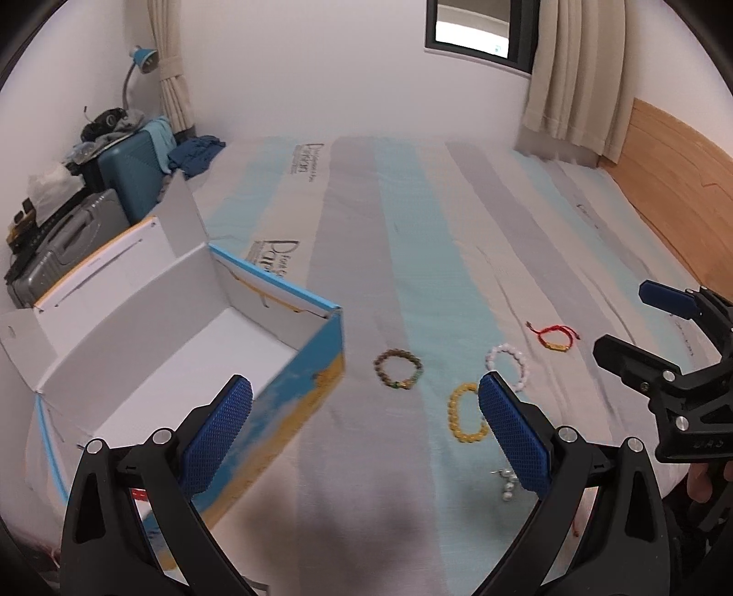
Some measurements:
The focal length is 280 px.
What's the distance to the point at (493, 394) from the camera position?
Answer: The depth is 9.6 cm.
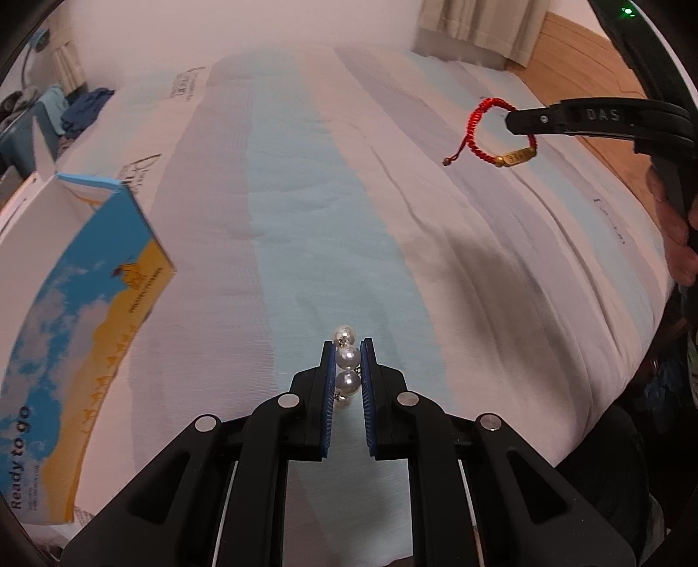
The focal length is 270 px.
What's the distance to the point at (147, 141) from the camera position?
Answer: The depth is 40.3 cm.
